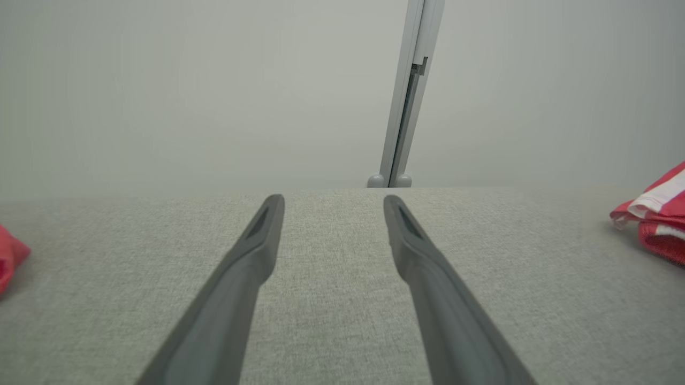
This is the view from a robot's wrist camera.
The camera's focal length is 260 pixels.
### nearer the camera? the point at (621, 178) or the point at (203, 179)
The point at (203, 179).

### nearer the camera? the point at (239, 338) or the point at (66, 62)
The point at (239, 338).

### nearer the camera? the point at (603, 149) or the point at (443, 268)
The point at (443, 268).

### Can you tell if the point at (420, 276) is more than 3 centimetres away from the camera?
Yes.

